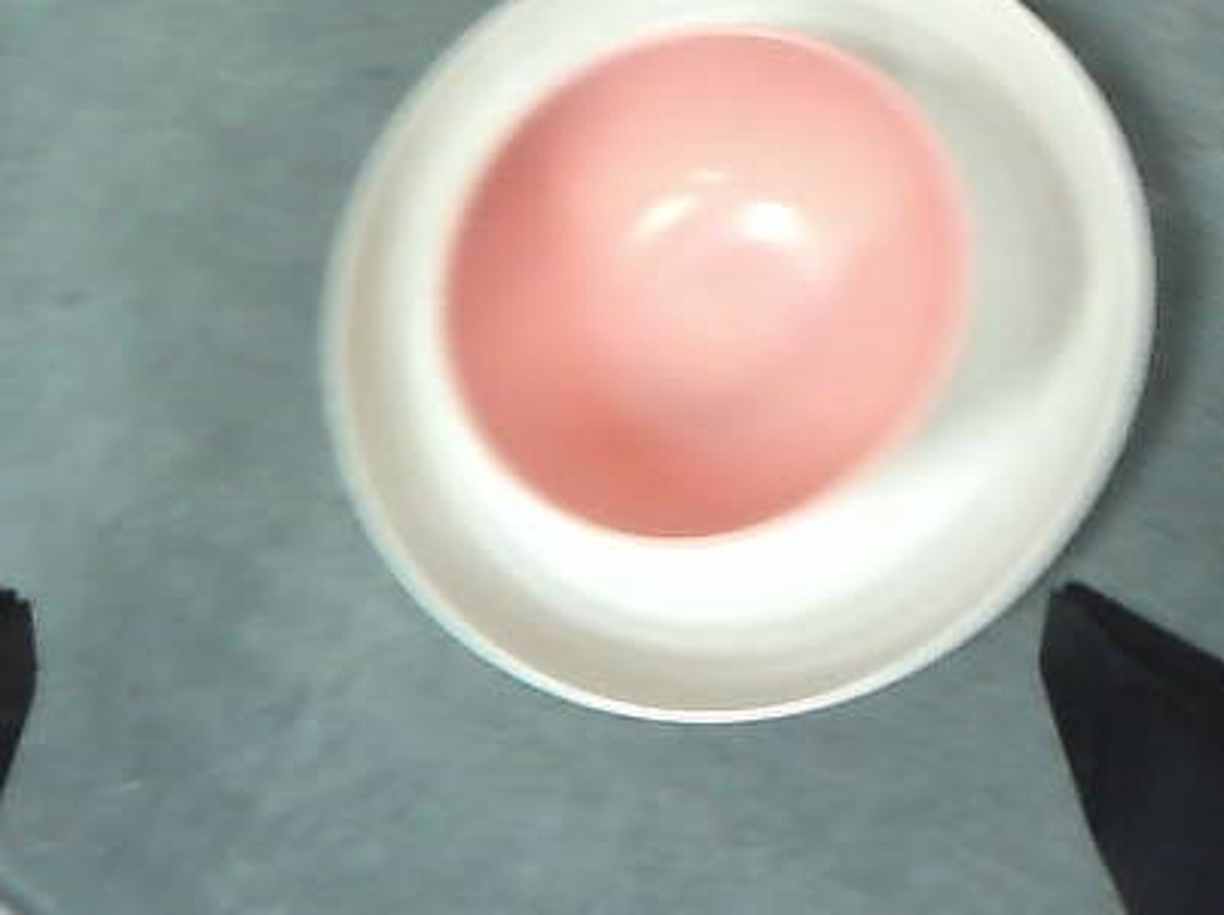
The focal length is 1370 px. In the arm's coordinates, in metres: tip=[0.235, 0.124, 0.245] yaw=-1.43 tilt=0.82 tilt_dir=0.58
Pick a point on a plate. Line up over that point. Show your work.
Plate: pixel (407, 416)
Spot straight below the gripper: (930, 742)
Offset right in the image ~ -0.126 m
Offset up in the image ~ 0.083 m
Image right, in the arm's axes = (cos(yaw), sin(yaw)) = (cos(-1.43), sin(-1.43)) = (0.140, -0.990)
Image up, in the arm's axes = (-sin(yaw), cos(yaw)) = (0.990, 0.140)
Move = offset right * image right + offset up * image up = -0.126 * (0.140, -0.990) + 0.083 * (0.990, 0.140) = (0.065, 0.136) m
Goal = tip + move = (0.235, 0.124) + (0.065, 0.136) = (0.300, 0.260) m
Distance to move = sqrt(0.065**2 + 0.136**2) = 0.151 m
Lined up to begin with (within 0.02 m)? 0.151 >= 0.02, so no
